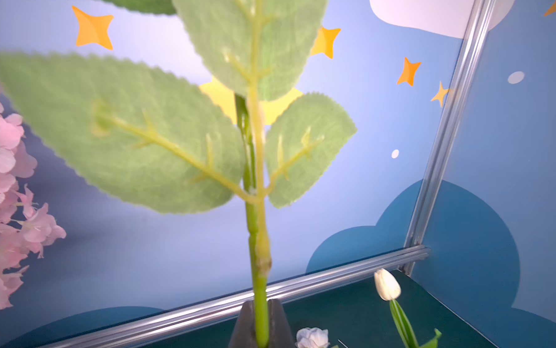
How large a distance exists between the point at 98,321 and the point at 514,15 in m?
1.124

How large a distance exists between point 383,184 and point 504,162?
25.9 cm

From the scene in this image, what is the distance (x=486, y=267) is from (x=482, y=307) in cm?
10.9

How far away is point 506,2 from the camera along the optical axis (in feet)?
1.713

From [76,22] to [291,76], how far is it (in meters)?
0.400

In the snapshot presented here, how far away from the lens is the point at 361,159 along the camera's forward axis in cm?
55.9

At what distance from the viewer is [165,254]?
0.446 m

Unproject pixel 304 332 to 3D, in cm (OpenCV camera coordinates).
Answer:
(6.0, 34.2, 47.3)

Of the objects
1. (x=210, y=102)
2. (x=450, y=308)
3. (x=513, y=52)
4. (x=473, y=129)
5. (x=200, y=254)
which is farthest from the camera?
(x=450, y=308)

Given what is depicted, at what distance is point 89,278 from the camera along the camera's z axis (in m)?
0.397

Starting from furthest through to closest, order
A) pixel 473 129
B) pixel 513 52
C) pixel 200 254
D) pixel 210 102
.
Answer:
pixel 473 129, pixel 513 52, pixel 200 254, pixel 210 102

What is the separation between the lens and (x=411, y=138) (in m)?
0.598

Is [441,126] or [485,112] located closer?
[485,112]

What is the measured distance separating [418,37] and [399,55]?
0.059 m

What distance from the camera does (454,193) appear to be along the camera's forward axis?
63.5cm

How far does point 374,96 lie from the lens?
0.514 meters

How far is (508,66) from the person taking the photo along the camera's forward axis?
0.521 metres

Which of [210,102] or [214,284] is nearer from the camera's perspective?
[210,102]

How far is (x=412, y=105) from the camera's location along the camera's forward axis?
22.26 inches

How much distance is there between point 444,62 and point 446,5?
113mm

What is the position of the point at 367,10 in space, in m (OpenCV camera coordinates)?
(0.180, -0.309, 0.447)

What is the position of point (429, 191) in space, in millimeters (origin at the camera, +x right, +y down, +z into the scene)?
(465, 53, 674)

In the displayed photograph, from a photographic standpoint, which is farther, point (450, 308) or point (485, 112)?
point (450, 308)
